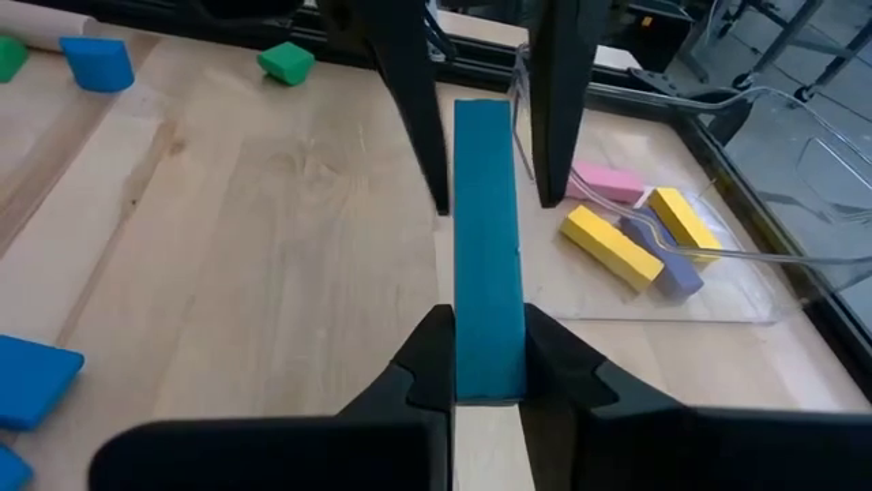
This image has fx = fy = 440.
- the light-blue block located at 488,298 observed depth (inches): 3.6
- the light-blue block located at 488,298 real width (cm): 1.4
